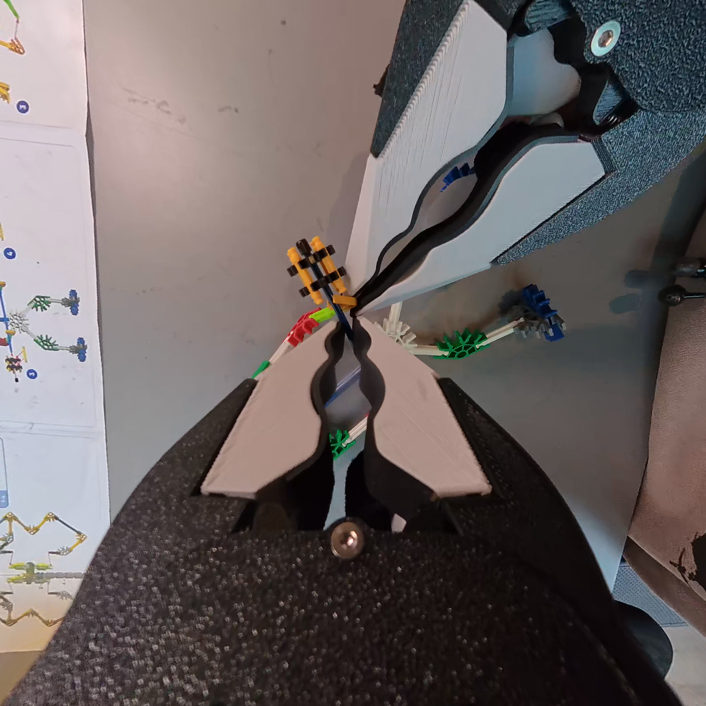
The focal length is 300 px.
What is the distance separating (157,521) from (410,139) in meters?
0.12

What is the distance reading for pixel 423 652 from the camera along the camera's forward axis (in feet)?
0.13

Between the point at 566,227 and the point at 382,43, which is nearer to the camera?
the point at 566,227

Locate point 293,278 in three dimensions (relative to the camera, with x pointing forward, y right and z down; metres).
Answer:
(0.196, -0.040, -0.049)

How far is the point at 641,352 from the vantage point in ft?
0.70

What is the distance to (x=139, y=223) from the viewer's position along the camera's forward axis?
0.19 metres

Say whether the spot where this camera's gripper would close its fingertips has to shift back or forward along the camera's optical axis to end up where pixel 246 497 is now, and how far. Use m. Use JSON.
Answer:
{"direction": "back", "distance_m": 0.090}

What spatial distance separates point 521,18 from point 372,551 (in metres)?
0.13

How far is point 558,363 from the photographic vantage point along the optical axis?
212 mm

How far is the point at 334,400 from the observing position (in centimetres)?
20.9

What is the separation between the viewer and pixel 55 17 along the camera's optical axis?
165mm

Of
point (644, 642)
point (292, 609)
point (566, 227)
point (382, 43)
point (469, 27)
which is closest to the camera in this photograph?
point (292, 609)

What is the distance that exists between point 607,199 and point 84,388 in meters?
0.30

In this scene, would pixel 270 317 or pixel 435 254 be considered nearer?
pixel 435 254

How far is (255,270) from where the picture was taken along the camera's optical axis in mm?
194

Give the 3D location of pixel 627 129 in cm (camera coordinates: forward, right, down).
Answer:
(8.5, 7.9, -6.4)

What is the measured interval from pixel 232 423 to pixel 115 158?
7.95 inches

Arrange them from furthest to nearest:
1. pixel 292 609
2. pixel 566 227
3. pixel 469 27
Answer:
1. pixel 566 227
2. pixel 469 27
3. pixel 292 609

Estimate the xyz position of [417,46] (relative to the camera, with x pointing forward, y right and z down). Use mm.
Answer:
(79, 17, -82)

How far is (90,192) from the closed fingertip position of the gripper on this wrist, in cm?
18.3

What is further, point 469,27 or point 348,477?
point 348,477

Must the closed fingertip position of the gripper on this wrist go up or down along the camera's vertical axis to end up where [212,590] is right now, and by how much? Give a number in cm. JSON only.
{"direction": "down", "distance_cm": 5.1}

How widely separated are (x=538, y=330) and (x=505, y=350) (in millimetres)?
24

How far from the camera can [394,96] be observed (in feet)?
0.28

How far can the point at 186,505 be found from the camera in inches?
2.40

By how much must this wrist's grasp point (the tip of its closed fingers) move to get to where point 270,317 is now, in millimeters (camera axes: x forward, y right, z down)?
(47, -56, -10)

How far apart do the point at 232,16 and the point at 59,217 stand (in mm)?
157
